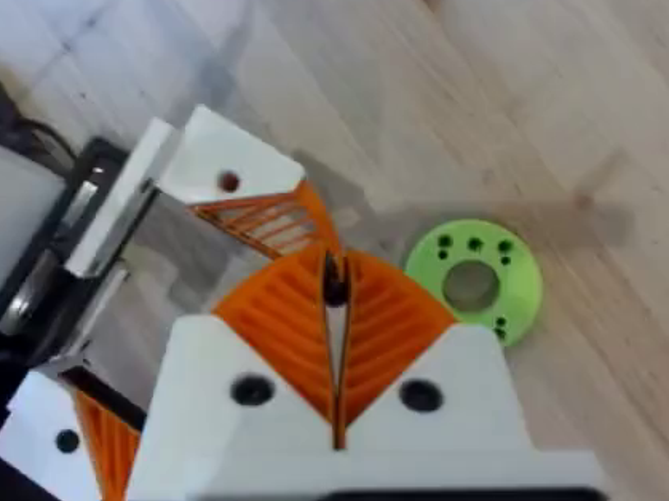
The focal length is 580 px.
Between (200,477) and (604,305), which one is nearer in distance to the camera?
(200,477)

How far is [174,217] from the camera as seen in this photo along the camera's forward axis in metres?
0.423

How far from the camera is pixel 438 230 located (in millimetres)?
383

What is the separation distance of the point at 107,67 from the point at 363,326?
1.140ft

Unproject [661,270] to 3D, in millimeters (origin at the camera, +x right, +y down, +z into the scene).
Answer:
(212, 13, 384)

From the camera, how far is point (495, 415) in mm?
128

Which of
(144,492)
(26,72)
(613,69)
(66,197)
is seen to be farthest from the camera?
(26,72)

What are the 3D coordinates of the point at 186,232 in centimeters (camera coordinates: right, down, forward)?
(-10.8, -1.4, 42.3)

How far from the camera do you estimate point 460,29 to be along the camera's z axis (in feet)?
1.262

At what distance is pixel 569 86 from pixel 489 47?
58 mm

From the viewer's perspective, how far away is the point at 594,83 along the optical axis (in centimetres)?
37.8

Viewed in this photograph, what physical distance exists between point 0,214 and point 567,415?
0.360m

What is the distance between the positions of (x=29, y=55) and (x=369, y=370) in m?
0.407

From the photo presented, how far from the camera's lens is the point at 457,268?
39.9 centimetres

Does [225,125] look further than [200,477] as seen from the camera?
Yes

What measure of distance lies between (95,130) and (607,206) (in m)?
0.362

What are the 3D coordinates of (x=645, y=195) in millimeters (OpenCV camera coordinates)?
(201, -36, 381)

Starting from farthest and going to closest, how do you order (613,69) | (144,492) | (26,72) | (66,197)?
(26,72), (613,69), (66,197), (144,492)

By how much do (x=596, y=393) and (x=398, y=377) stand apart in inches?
12.28

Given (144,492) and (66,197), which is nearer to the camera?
(144,492)

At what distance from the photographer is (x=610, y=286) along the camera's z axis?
389 millimetres

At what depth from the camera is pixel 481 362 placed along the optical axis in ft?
0.463

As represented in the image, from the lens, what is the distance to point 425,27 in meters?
0.387
